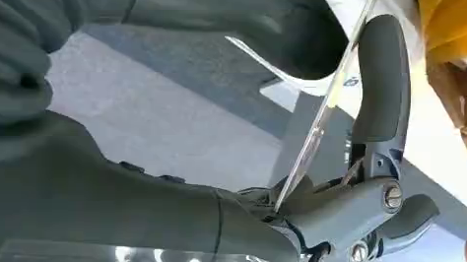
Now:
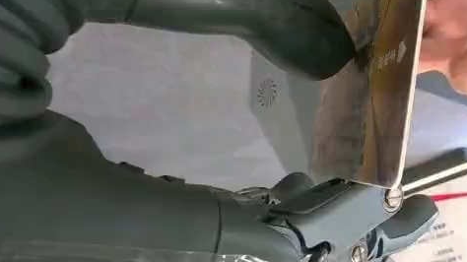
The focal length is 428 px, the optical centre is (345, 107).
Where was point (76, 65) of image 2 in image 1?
[100, 124]
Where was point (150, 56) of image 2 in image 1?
[172, 132]
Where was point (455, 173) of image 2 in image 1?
out of view
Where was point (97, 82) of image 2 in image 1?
[113, 142]
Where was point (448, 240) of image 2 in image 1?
out of view
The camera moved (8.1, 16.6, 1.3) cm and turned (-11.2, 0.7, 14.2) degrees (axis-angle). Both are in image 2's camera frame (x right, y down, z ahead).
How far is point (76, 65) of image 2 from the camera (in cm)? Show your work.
In image 1: (100, 124)
Lens distortion: small
Corrected for the turn = (100, 124) rotated by (11.2, -0.7, -14.2) degrees = (95, 102)
Disparity in y = 102 - 65 = 37 px
Pixels from centre = 102 - 107 = -5 px
Depth = (focal length * move down - pixels from centre * move ahead) / disparity = (428 * 16.6 - (-5) * 1.3) / 37 = (7104.8 - (-6.5)) / 37 = 7111.3 / 37 = 192.2 cm
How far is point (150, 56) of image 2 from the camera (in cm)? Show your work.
In image 1: (172, 132)
Lens distortion: small
Corrected for the turn = (172, 132) rotated by (11.2, -0.7, -14.2) degrees = (167, 91)
Disparity in y = 91 - 56 = 35 px
Pixels from centre = 91 - 107 = -16 px
Depth = (focal length * move down - pixels from centre * move ahead) / disparity = (428 * 16.6 - (-16) * 1.3) / 35 = (7104.8 - (-20.8)) / 35 = 7125.6 / 35 = 203.6 cm
